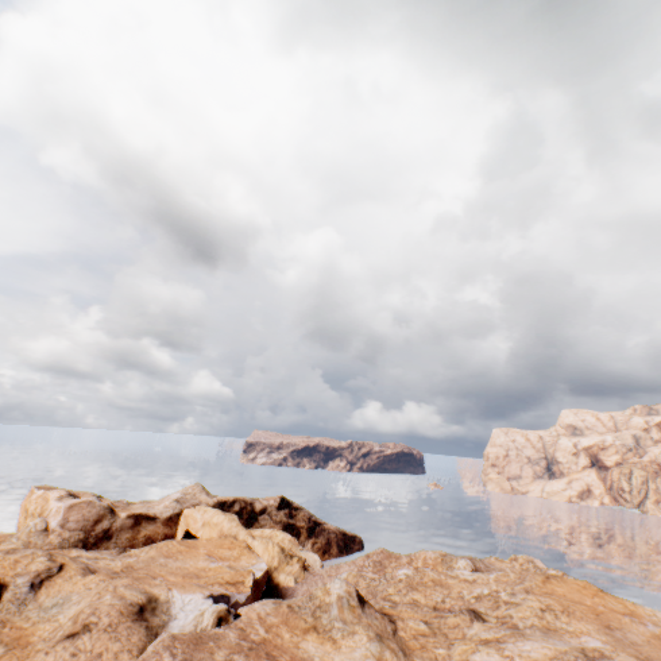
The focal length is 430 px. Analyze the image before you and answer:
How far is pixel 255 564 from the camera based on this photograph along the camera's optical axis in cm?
4119

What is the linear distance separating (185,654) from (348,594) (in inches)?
419

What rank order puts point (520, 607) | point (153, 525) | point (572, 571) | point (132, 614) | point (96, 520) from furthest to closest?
point (572, 571)
point (153, 525)
point (96, 520)
point (520, 607)
point (132, 614)

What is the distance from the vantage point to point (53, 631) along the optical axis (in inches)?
946

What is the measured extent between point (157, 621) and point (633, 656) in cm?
2626

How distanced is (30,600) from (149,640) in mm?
11543

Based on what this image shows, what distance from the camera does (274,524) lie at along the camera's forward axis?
225 feet

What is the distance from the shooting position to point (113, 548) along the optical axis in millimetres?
50701

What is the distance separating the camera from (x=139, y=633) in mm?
21983

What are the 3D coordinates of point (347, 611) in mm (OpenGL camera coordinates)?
(928, -16831, -25316)

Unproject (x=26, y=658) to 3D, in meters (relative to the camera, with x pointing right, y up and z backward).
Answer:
(-15.88, -17.30, -21.95)

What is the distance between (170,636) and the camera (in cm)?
1988

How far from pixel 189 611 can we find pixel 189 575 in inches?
575

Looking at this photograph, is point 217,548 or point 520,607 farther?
point 217,548

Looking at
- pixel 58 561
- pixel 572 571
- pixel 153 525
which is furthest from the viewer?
pixel 572 571

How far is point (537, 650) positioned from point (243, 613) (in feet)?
53.2

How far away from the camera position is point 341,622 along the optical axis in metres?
24.8

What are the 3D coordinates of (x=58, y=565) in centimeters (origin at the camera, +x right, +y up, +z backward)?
(-1984, -1742, -3081)

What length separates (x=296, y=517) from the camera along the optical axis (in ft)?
238

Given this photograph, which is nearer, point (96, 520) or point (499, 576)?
point (499, 576)

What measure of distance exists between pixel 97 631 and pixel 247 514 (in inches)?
1849

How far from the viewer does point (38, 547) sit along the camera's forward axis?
46311mm

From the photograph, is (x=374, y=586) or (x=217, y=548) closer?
(x=374, y=586)
